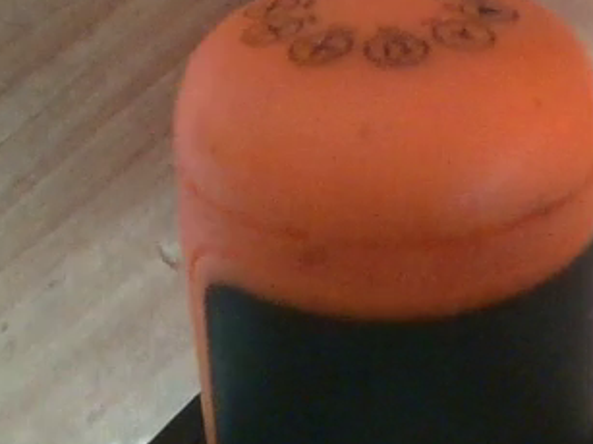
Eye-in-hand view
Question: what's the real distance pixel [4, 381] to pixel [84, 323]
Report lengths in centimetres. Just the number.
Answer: 1.7

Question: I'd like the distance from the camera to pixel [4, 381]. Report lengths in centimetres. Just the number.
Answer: 13.7

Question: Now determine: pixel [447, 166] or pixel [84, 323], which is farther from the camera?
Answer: pixel [84, 323]

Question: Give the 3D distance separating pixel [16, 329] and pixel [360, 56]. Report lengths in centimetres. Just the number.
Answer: 9.8

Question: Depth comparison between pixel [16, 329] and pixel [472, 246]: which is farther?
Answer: pixel [16, 329]

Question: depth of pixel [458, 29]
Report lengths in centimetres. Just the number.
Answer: 5.9

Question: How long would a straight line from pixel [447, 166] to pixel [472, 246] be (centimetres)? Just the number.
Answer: 0.6

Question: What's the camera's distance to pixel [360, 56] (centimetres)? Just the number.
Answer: 5.8

